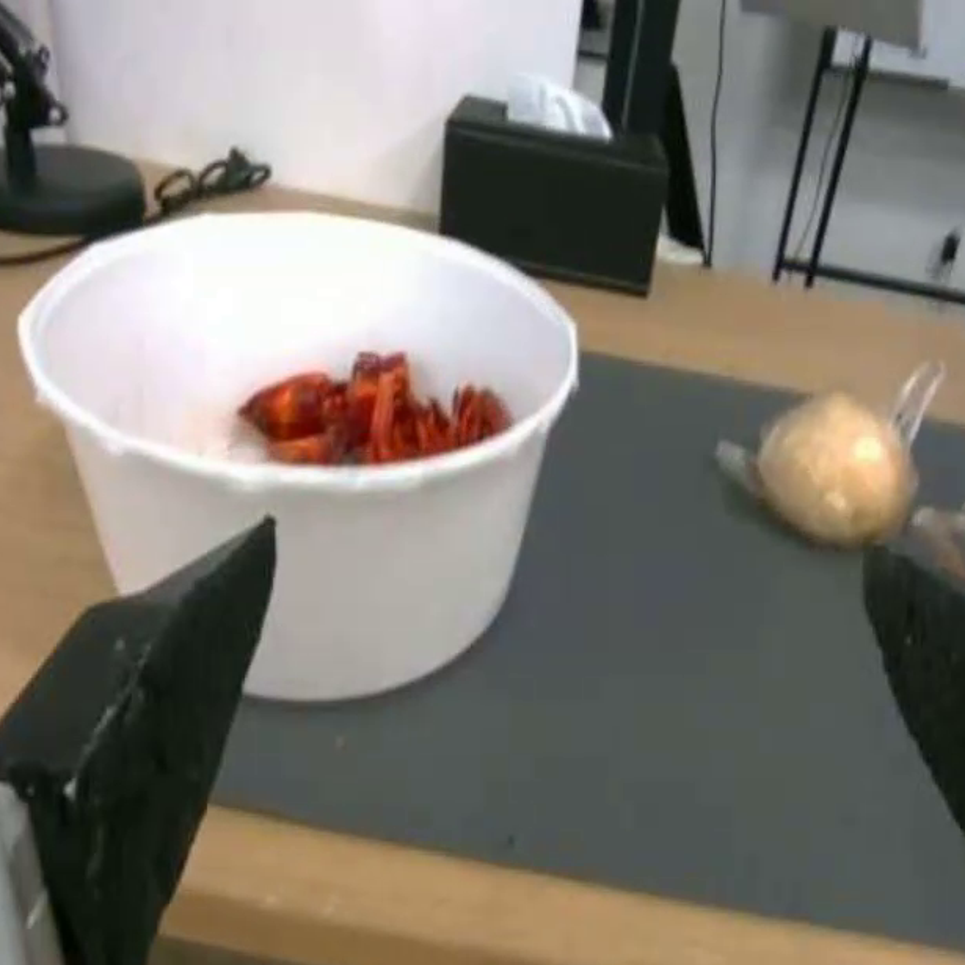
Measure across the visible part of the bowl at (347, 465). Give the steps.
Actual span ≈ 19.0 cm
Opposite edges: (26, 361), (524, 523)
Span in pixels = √((524 − 26)² + (523 − 361)²) = 524 px
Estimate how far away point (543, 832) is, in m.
0.282
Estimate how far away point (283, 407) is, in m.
0.419
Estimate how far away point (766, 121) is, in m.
2.808
